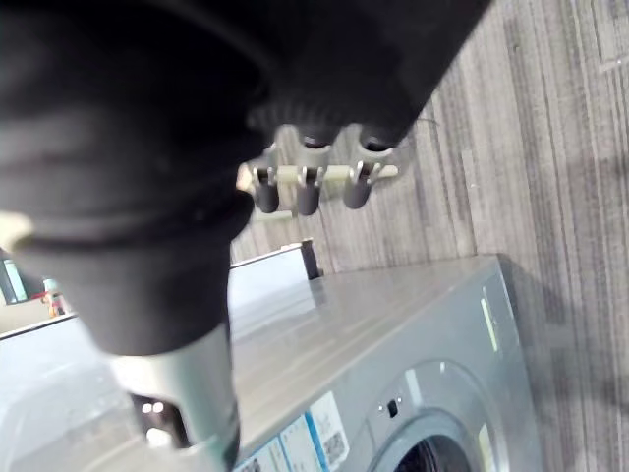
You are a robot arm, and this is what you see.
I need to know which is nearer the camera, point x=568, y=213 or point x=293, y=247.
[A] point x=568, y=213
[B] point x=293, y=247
[A]
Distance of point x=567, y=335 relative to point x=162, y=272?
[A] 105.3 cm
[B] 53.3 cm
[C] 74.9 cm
[C]
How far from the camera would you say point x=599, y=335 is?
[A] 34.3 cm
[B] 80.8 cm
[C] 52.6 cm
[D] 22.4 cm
[C]
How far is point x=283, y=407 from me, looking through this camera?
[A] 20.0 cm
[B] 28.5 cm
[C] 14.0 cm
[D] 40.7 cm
[B]
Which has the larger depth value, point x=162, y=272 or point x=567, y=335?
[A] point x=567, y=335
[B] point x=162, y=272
[A]
